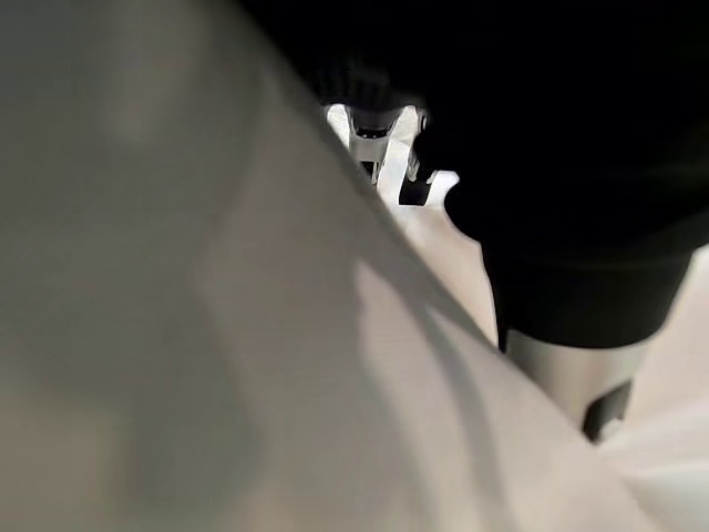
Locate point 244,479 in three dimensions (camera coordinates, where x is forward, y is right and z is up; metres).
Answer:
(0.066, -0.022, -0.037)

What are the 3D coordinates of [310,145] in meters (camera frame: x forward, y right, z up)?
(0.097, -0.014, 0.039)

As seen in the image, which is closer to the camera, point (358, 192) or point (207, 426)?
point (207, 426)

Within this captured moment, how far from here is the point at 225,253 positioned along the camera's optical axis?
0.239 ft

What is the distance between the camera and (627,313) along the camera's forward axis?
7.8cm

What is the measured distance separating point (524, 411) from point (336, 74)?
0.092 meters

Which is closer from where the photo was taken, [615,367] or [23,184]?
[23,184]

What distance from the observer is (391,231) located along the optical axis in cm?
9.0

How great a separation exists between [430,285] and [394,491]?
48 millimetres

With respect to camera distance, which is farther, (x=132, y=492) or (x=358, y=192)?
(x=358, y=192)

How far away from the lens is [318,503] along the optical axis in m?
0.072

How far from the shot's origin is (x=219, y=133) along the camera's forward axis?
3.03 inches

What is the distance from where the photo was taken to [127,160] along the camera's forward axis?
70 mm

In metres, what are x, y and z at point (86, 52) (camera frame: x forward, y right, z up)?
(0.071, -0.057, 0.048)

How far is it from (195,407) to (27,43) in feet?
0.332

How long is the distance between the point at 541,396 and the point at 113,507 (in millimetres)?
103

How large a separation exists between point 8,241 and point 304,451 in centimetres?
6.8

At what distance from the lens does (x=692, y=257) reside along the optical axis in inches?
2.88

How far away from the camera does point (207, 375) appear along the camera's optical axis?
67mm

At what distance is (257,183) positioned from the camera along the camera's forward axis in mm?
78

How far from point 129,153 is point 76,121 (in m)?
0.019
